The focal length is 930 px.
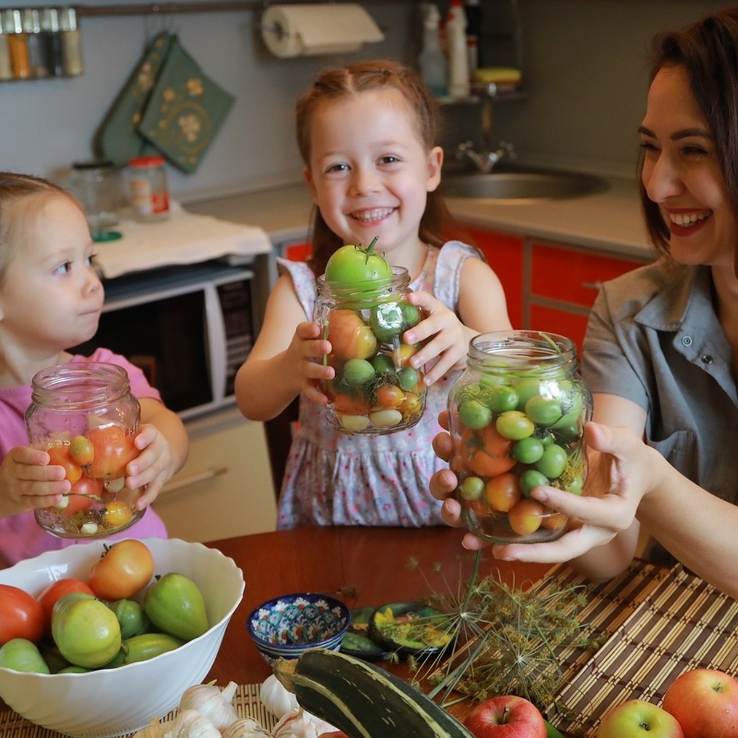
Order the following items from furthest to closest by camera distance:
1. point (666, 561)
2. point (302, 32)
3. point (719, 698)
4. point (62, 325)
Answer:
1. point (302, 32)
2. point (666, 561)
3. point (62, 325)
4. point (719, 698)

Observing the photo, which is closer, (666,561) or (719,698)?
(719,698)

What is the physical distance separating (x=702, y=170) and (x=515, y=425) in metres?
0.60

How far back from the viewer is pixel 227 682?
1039mm

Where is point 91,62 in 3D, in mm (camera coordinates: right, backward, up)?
(-846, -2828, 936)

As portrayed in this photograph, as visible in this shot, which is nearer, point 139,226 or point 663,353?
point 663,353

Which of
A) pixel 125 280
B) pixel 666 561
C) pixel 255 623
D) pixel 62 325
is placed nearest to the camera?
pixel 255 623

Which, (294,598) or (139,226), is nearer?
(294,598)

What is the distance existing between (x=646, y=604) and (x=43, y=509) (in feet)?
2.38

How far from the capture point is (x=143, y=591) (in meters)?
1.07

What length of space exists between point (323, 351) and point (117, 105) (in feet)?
7.22

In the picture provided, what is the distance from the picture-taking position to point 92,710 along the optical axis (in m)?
0.90

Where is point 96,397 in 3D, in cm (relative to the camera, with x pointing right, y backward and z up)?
(-31, -104, -3)

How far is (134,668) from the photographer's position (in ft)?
2.90

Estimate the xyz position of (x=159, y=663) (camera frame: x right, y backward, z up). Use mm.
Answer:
(-203, -897, -286)

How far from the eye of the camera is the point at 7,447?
1456mm

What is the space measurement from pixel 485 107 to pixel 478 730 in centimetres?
293

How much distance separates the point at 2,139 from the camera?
2.71 m

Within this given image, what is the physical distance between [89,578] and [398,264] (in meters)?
0.75

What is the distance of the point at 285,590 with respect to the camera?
3.98ft

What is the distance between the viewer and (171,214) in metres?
2.83

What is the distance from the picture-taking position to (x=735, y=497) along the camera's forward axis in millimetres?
1416

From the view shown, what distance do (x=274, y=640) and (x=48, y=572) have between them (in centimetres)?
29
